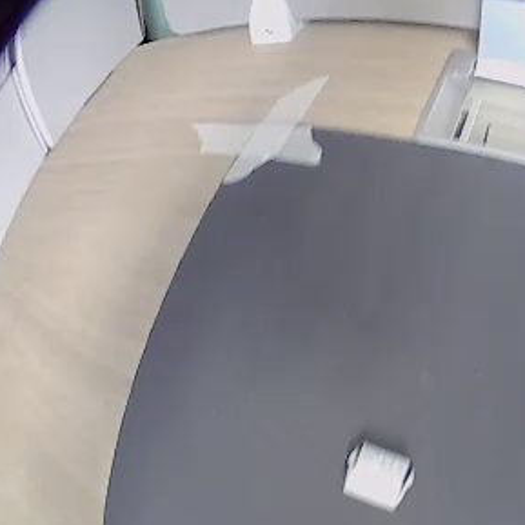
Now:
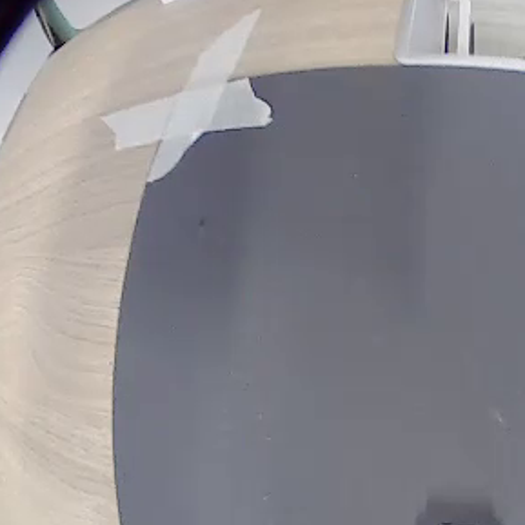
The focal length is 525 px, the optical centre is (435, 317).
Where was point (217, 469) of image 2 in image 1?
[220, 380]
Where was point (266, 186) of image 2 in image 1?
[307, 205]
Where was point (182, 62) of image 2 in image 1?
[263, 101]
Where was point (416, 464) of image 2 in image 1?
[361, 400]
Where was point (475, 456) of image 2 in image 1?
[402, 404]
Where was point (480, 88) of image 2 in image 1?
[466, 166]
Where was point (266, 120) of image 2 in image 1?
[317, 161]
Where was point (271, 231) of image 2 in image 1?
[303, 234]
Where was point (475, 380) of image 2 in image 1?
[414, 352]
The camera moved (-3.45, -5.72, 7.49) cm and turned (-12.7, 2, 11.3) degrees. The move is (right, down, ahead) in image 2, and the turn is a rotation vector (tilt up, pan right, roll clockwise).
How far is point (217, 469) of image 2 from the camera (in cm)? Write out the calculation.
Match in image 1: (220, 380)
Lens distortion: too large to triangulate
Depth by eye ≈ 17.1 cm
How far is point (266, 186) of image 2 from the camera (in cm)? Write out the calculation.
Match in image 1: (307, 205)
Lens distortion: too large to triangulate
Depth by eye ≈ 18.9 cm
